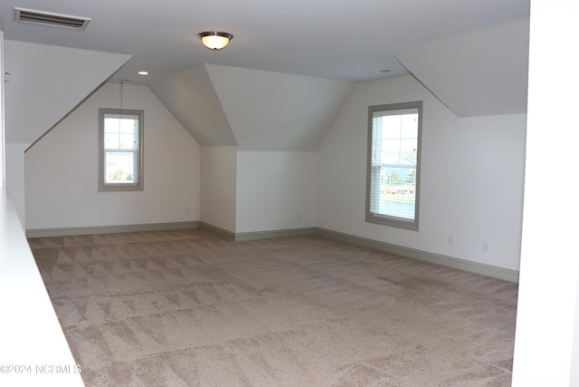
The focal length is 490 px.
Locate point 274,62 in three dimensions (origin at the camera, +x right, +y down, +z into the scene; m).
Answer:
(-0.18, -1.55, 5.88)

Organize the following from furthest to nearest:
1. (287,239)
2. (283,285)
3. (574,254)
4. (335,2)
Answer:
(287,239) > (283,285) > (335,2) > (574,254)

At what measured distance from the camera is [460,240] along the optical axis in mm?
5910

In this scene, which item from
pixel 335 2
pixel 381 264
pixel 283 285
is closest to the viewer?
pixel 335 2

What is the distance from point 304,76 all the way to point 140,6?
3.25 m

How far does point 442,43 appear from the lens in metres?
4.67

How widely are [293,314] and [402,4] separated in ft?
8.45

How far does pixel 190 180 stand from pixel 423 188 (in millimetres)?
4155

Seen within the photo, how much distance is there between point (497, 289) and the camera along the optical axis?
5055mm

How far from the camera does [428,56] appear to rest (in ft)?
16.3

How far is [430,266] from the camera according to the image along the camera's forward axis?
6.06 meters

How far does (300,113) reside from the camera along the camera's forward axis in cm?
726

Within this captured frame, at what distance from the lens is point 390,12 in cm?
379

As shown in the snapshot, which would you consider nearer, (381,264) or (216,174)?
(381,264)

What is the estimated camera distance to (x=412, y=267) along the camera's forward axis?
5957 millimetres

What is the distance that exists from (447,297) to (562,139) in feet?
10.3

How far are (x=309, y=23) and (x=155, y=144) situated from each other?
4816 mm

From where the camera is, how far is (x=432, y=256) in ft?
20.5

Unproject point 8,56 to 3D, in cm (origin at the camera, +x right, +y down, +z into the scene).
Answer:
(-291, -142, 513)

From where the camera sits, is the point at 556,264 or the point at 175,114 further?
the point at 175,114

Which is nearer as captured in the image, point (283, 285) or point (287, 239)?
point (283, 285)

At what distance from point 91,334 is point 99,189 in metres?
4.66

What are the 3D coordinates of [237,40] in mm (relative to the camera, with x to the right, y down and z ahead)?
(-505, -1483, 4797)
